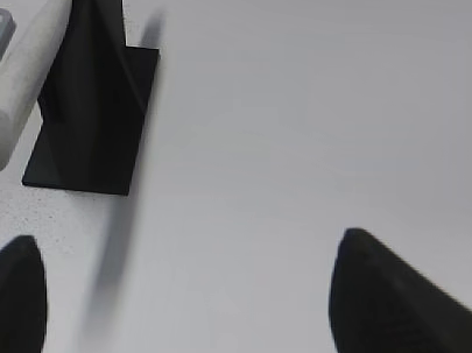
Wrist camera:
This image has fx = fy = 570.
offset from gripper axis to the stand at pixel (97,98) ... 2.5 inches left / 2.2 inches down.
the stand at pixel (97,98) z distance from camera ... 16.1 inches.
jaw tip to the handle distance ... 7.7 inches.
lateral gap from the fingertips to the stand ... 2.5 inches left.
